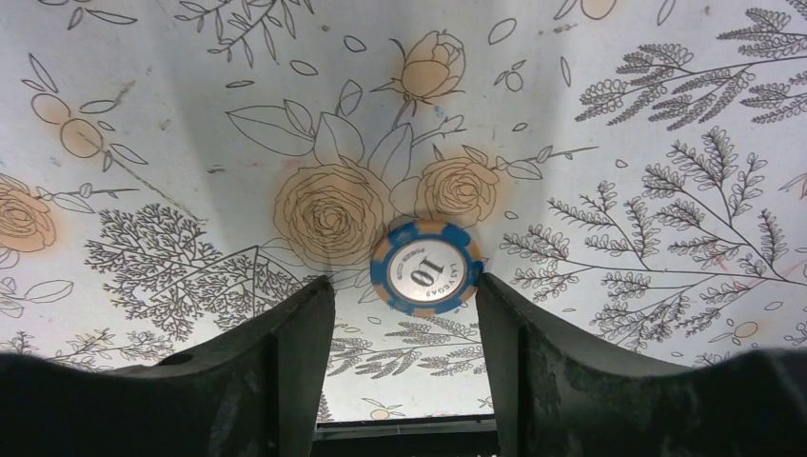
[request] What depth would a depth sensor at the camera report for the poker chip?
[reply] I'd estimate 14.3cm.
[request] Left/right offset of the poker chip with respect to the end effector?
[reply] Around 0.8cm right.
